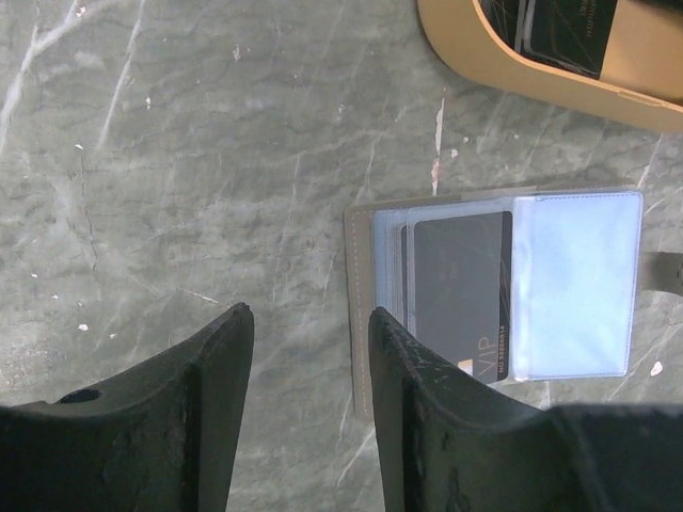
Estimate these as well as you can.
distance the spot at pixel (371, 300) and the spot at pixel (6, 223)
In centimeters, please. 14.4 cm
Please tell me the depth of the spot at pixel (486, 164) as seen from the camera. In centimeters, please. 22.5 cm
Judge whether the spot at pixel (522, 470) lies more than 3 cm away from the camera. Yes
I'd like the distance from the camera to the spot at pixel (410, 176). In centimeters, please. 21.2 cm
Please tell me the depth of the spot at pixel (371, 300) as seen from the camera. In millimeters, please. 204 mm
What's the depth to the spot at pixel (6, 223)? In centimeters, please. 16.0 cm
